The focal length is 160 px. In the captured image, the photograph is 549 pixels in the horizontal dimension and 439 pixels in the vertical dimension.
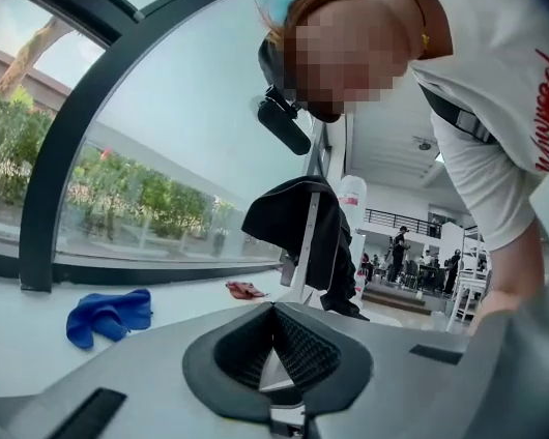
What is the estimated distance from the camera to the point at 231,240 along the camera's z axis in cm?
89.5

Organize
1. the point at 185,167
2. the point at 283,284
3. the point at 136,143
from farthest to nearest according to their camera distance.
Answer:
the point at 283,284 > the point at 185,167 > the point at 136,143

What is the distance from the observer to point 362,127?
2.61m

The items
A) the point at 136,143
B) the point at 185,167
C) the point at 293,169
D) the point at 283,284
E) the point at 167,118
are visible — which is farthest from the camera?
the point at 293,169

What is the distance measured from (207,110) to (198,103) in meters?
0.06

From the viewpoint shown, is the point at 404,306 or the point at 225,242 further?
the point at 404,306

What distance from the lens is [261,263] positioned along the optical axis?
124.6 centimetres

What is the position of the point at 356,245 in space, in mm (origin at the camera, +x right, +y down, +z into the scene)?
(637, 202, 1117)

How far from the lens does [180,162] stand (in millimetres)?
517

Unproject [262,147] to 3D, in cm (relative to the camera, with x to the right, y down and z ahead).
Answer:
(-7.8, -48.0, 98.5)

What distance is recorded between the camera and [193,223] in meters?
0.63

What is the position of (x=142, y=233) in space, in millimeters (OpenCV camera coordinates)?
(-450, 45, 434)

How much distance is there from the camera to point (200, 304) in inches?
16.35

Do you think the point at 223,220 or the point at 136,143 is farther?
the point at 223,220

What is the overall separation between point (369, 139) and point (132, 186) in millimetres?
3810

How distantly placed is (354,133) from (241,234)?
3.25 m

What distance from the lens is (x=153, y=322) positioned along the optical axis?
25.3cm

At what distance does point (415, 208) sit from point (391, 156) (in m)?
2.01

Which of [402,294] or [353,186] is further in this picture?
[402,294]

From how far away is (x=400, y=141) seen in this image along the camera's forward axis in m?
2.47

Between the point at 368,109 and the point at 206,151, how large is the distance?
291.8cm

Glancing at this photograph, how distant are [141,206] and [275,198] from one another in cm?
43.8

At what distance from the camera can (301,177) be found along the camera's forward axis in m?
0.43
